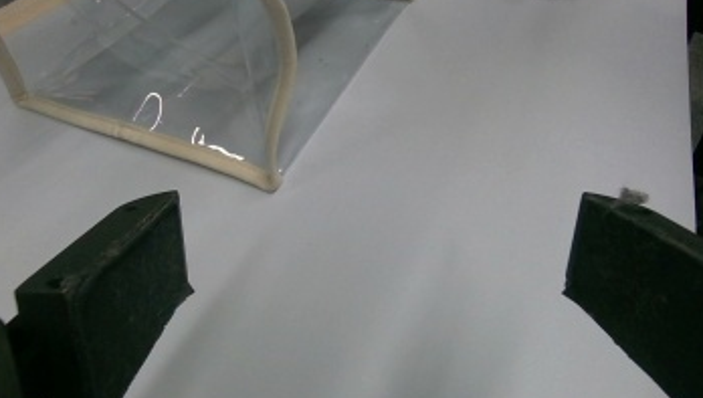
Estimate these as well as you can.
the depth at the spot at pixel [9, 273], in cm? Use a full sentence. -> The z-distance from the camera to the spot at pixel [9, 273] is 21.4 cm.
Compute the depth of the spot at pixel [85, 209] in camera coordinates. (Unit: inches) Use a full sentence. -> The spot at pixel [85, 209] sits 9.4 in from the camera.
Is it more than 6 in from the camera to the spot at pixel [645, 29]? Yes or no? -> Yes.
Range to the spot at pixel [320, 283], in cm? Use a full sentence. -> The distance between the lens and the spot at pixel [320, 283] is 21.5 cm.
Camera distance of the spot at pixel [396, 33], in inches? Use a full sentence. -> Seen from the camera, the spot at pixel [396, 33] lies at a depth of 13.9 in.
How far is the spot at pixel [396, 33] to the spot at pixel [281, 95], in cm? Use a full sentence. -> Measured in 3D, the distance from the spot at pixel [396, 33] to the spot at pixel [281, 95] is 17.1 cm.
